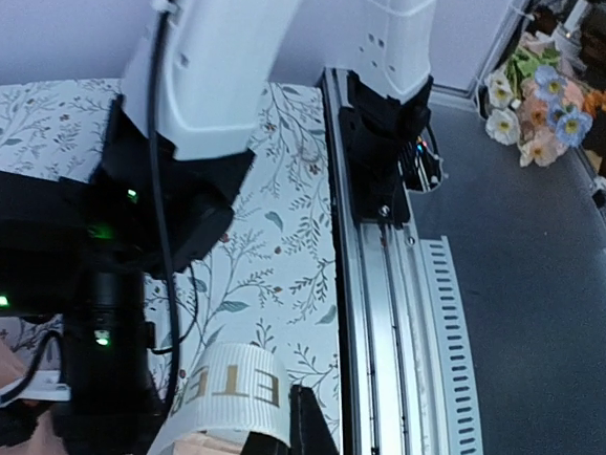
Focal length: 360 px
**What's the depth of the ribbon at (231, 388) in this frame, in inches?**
Estimated at 3 in.

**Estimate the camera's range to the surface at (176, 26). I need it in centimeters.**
It's about 13 cm away.

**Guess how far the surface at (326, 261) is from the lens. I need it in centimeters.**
Depth: 37 cm.

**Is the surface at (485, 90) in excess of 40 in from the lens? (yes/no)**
no

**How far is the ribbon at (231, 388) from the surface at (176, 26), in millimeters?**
Looks like 135 mm.

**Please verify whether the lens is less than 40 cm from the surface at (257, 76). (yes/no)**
yes

